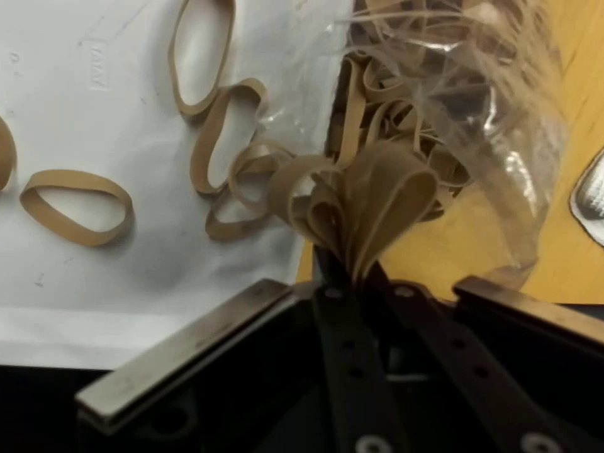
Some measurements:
The distance between the camera and point (451,358) comes out to 4 in.
The distance between the camera and point (26,112) comes out to 8 in.
The distance between the camera and point (162,63) comes out to 8 in.
The distance between the camera and point (22,73) comes out to 7 in.
The distance between the camera and point (154,296) comes out to 10 in.
The distance between the camera and point (112,186) comes out to 8 in.
The segment joining point (162,63) and point (451,358) has a length of 6 in.
The depth at point (202,283) is 10 in.
